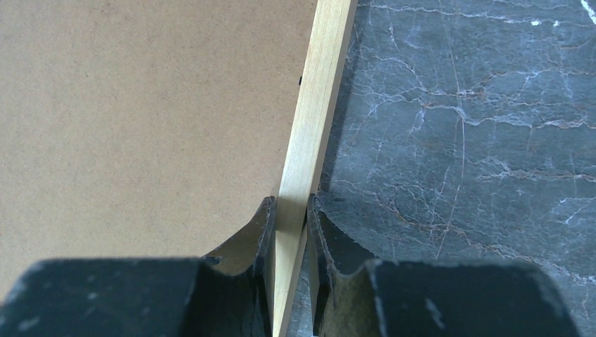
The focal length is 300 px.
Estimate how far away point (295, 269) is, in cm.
15.0
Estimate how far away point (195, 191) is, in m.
0.17
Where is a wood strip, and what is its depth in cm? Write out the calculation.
Pixel: (332, 53)
Edges: (285, 162), (320, 169)
Size in pixels = √((320 - 285)² + (169 - 162)²) = 36 px
True size ≈ 1.7 cm
Depth = focal length × true size / size in pixels = 300 × 1.7 / 36 = 14.2 cm
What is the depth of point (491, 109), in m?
0.13
